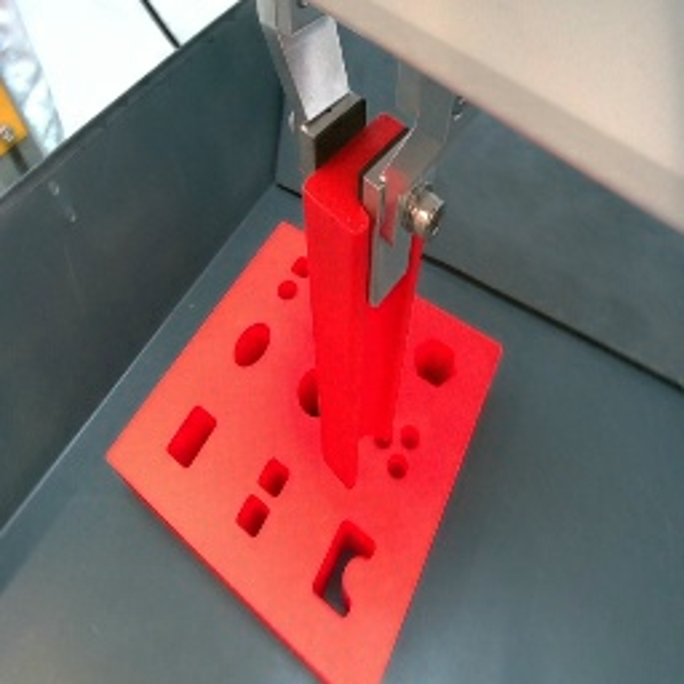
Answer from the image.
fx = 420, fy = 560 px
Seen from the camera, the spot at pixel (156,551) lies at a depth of 328 mm.
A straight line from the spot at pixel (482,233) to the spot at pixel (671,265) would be 161 mm long.
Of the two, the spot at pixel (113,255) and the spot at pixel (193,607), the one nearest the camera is the spot at pixel (193,607).
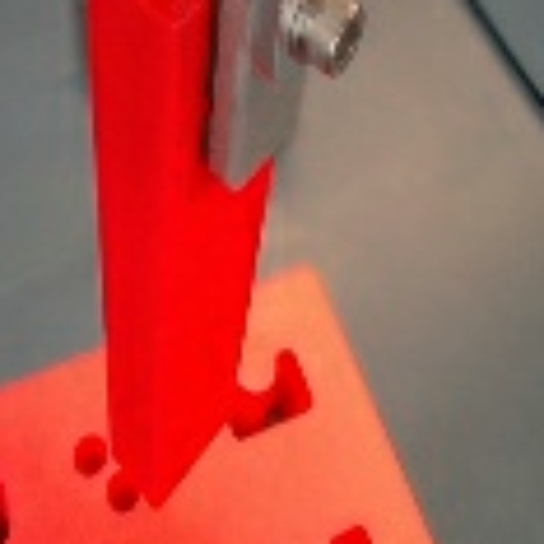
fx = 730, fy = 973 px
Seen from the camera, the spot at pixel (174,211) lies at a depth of 143 mm.
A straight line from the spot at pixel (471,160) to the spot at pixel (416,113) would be 44 mm long.
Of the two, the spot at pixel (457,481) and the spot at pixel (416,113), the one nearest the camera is the spot at pixel (457,481).
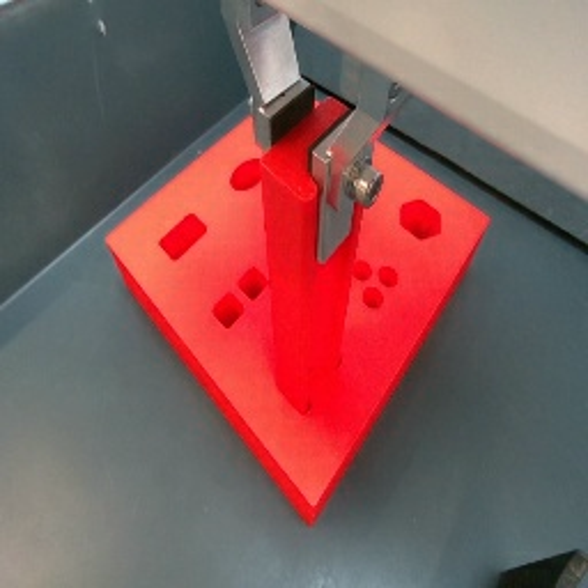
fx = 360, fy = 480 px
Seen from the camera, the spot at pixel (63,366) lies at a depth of 298 mm.
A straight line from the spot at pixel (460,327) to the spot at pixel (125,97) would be 357 mm long.
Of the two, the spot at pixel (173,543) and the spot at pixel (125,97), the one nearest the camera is the spot at pixel (173,543).
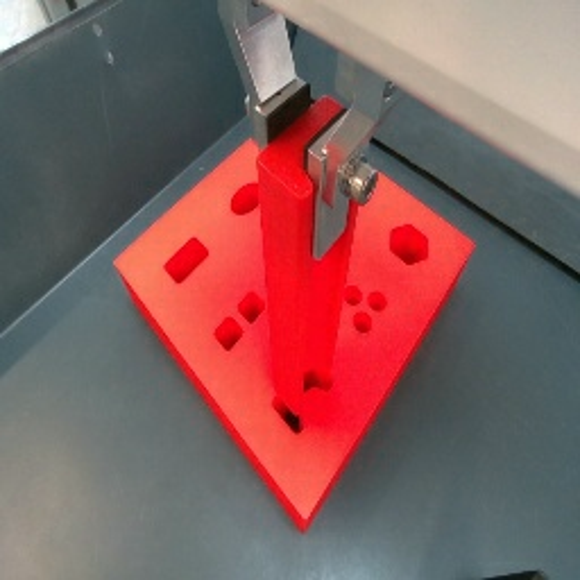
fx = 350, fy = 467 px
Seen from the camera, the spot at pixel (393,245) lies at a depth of 332 mm.
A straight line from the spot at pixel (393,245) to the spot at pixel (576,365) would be 178 mm long.
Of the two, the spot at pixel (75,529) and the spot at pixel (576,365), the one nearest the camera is the spot at pixel (75,529).
